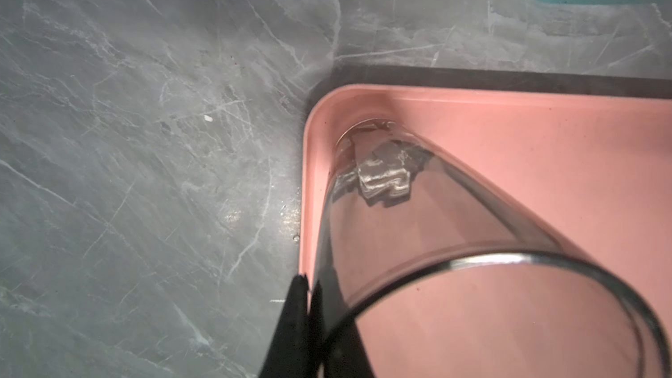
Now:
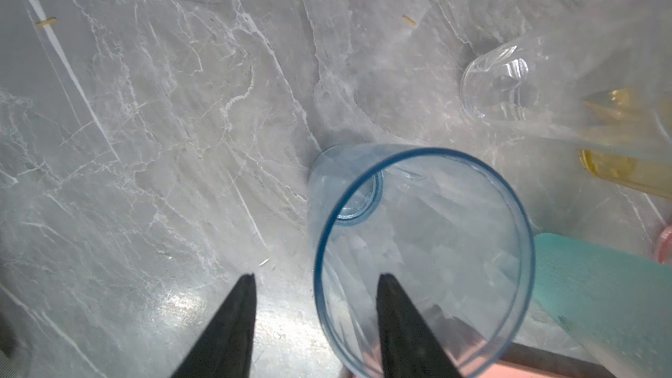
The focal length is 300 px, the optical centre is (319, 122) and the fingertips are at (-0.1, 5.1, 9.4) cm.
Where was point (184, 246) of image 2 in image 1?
[69, 36]
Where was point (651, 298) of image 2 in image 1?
out of view
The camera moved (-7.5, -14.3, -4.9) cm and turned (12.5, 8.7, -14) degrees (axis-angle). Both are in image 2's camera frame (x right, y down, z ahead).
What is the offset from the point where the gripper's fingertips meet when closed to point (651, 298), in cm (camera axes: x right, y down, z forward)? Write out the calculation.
Match in image 1: out of view, so can't triangulate
Depth by eye ≈ 17.4 cm
Right of the camera ≈ 19.4 cm
Down from the camera ≈ 9.6 cm
Offset = (right, down, depth) − fingertips = (19.4, 9.6, 17.4) − (-0.1, 5.1, 9.4) = (19.5, 4.5, 8.0) cm
Is that point where the fingertips would close? no
